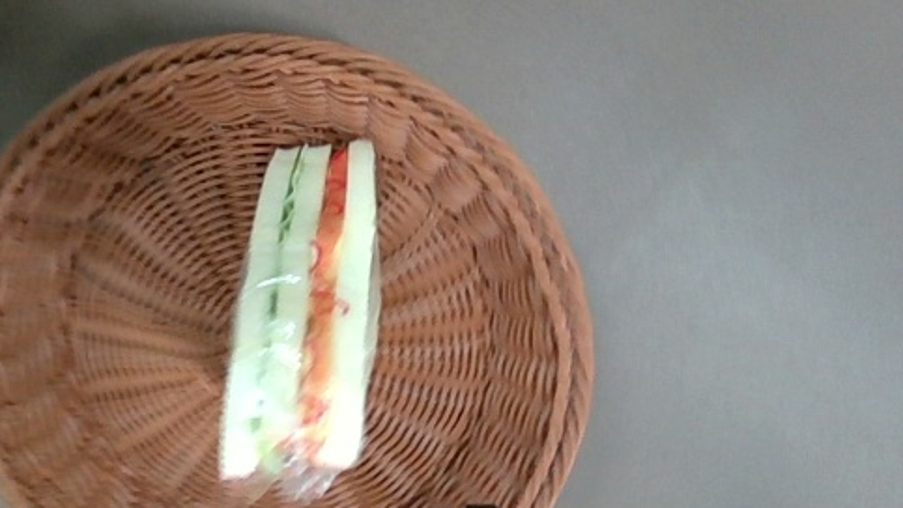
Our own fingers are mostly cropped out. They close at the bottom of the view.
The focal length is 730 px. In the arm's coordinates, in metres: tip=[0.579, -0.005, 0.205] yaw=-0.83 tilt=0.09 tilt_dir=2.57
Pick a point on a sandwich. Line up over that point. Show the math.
Sandwich: at (303, 312)
Where the gripper would land: (339, 368)
Error right in the picture ≈ -0.015 m
Error up in the picture ≈ 0.016 m
Picture right, in the arm's axes = (cos(yaw), sin(yaw)) = (cos(-0.83), sin(-0.83)) = (0.675, -0.738)
Picture up, in the arm's axes = (-sin(yaw), cos(yaw)) = (0.738, 0.675)
Move = error right * picture right + error up * picture up = -0.015 * (0.675, -0.738) + 0.016 * (0.738, 0.675) = (0.002, 0.022) m
Target = tip + move = (0.579, -0.005) + (0.002, 0.022) = (0.581, 0.017) m
Length of the move = sqrt(0.002^2 + 0.022^2) = 0.022 m
Lined up before moving (within 0.02 m)? 0.022 >= 0.02, so no
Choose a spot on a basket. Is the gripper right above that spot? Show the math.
Basket: at (103, 378)
Where the gripper would land: (339, 368)
Error right in the picture ≈ -0.135 m
Error up in the picture ≈ -0.041 m
Picture right, in the arm's axes = (cos(yaw), sin(yaw)) = (cos(-0.83), sin(-0.83)) = (0.675, -0.738)
Picture up, in the arm's axes = (-sin(yaw), cos(yaw)) = (0.738, 0.675)
Move = error right * picture right + error up * picture up = -0.135 * (0.675, -0.738) + (-0.041) * (0.738, 0.675) = (-0.121, 0.072) m
Target = tip + move = (0.579, -0.005) + (-0.121, 0.072) = (0.458, 0.067) m
Length of the move = sqrt((-0.121)^2 + 0.072^2) = 0.141 m
Lined up (within 0.02 m)? 0.141 >= 0.02, so no
